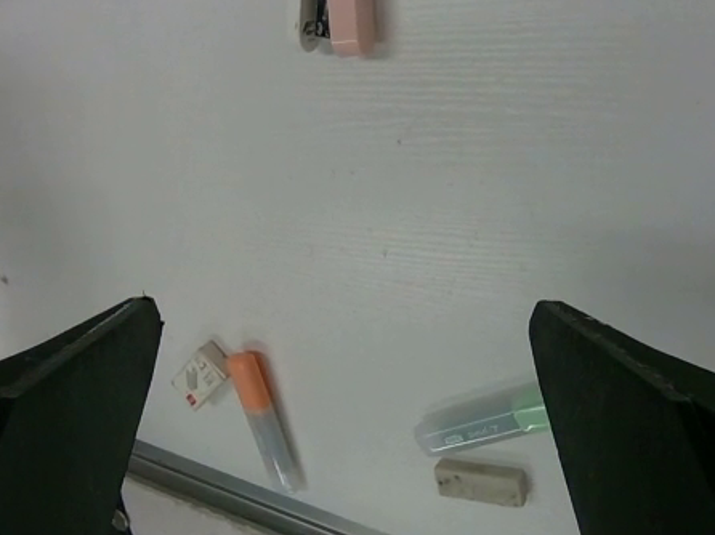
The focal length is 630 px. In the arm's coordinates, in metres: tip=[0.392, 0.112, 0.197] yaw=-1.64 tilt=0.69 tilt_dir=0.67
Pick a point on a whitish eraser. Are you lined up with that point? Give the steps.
Whitish eraser: pixel (206, 372)
Going straight down, the gripper lands at: (539, 144)
Gap right in the picture ≈ -0.221 m
Gap up in the picture ≈ -0.195 m
Picture right, in the arm's axes = (cos(yaw), sin(yaw)) = (cos(-1.64), sin(-1.64)) = (-0.069, -0.998)
Picture up, in the arm's axes = (-sin(yaw), cos(yaw)) = (0.998, -0.069)
Move = gap right * picture right + gap up * picture up = -0.221 * (-0.069, -0.998) + (-0.195) * (0.998, -0.069) = (-0.179, 0.234) m
New position = tip + move = (0.392, 0.112) + (-0.179, 0.234) = (0.213, 0.346) m
Distance to move = sqrt((-0.179)^2 + 0.234^2) = 0.295 m
Lined up (within 0.02 m)? 0.295 >= 0.02, so no
